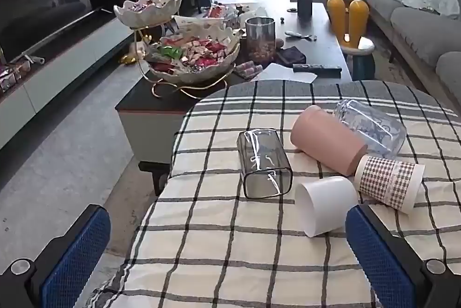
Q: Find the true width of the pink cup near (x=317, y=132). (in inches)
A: 2.6 inches.
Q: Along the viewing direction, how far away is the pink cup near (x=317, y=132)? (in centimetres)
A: 40.9 centimetres.
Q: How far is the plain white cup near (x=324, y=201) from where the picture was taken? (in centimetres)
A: 30.4 centimetres.
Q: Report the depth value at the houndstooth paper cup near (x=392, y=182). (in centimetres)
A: 32.0 centimetres.
